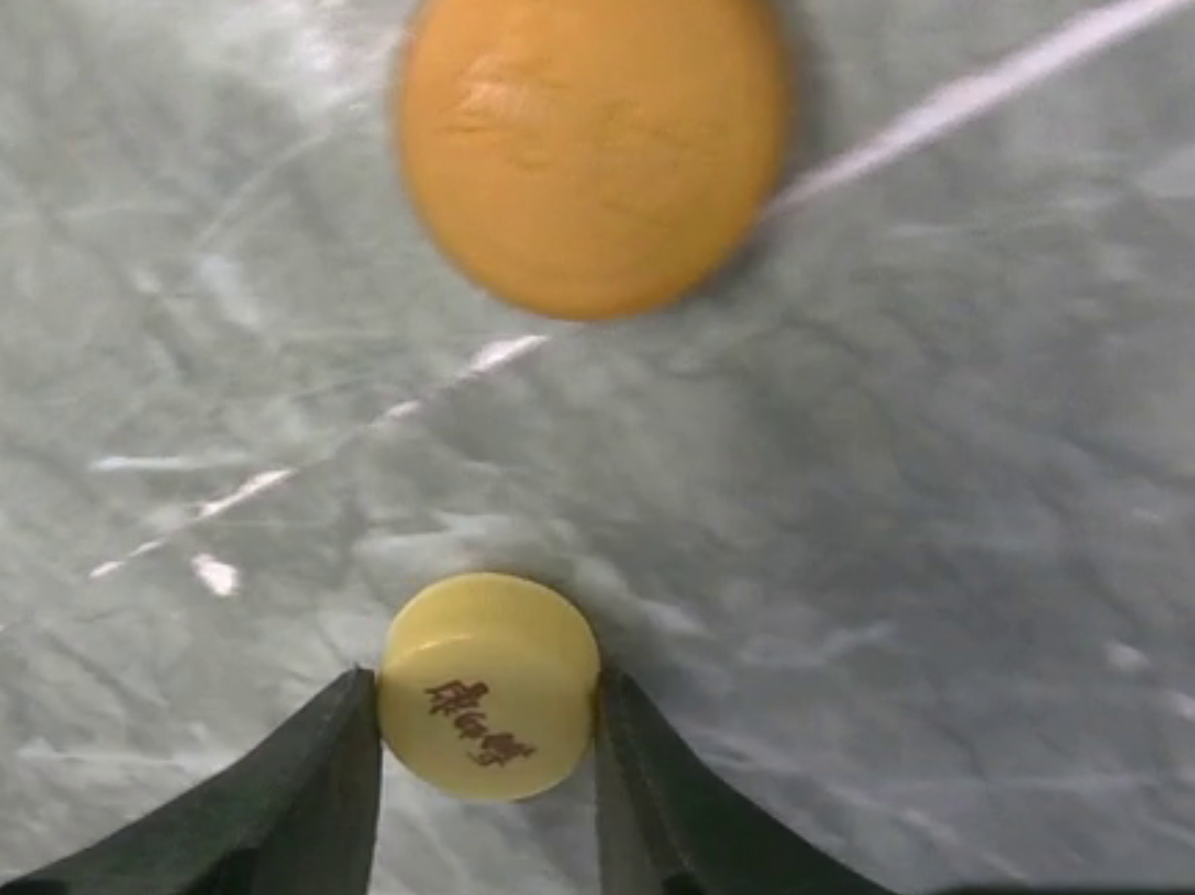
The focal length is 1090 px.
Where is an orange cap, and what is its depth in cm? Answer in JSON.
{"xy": [593, 106], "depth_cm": 10.4}
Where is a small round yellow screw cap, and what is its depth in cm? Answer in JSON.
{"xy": [488, 678], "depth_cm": 13.7}
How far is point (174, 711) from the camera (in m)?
0.172
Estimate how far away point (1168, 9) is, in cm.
9.9
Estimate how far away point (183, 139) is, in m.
0.127
